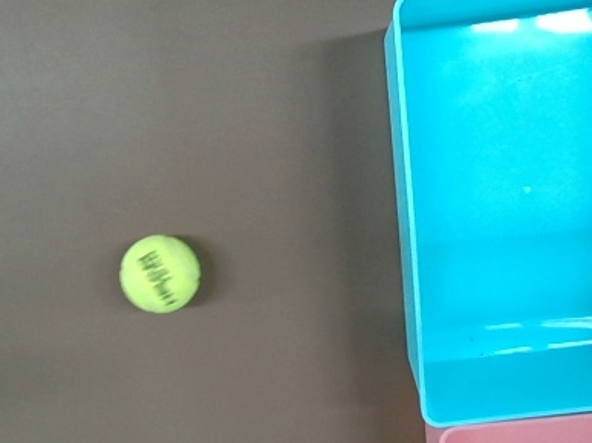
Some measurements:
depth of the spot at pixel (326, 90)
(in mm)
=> 512 mm
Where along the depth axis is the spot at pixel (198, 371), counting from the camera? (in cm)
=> 55.1 cm
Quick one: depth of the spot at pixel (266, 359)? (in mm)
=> 550 mm
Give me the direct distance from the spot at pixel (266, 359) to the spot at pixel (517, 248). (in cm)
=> 24.9 cm
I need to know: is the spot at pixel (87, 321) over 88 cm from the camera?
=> No
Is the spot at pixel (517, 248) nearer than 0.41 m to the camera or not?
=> No
